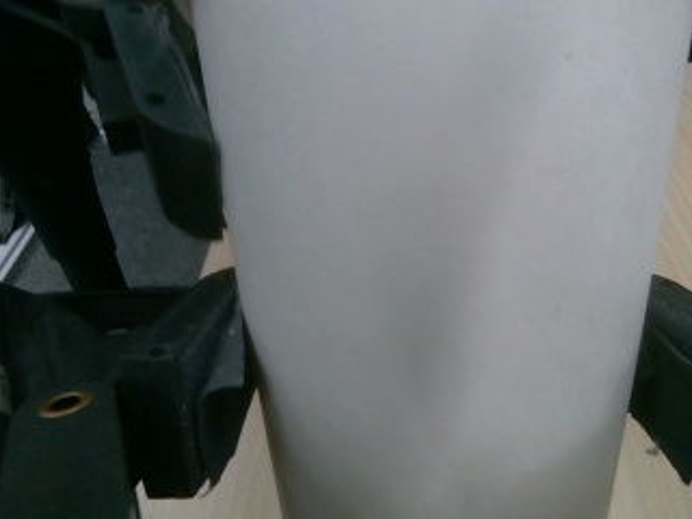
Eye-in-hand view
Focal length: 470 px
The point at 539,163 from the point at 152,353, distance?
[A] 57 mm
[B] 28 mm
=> A
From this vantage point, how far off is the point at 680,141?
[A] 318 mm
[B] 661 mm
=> A
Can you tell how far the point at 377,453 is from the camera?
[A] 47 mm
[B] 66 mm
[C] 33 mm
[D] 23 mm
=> B
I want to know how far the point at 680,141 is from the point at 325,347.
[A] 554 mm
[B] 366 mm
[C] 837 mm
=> B
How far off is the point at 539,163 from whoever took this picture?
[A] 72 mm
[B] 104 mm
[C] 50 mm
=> C
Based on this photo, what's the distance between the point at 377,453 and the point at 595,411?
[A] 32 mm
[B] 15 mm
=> A
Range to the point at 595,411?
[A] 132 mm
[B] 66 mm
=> B
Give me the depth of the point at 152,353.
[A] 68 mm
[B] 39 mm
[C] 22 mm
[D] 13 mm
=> A
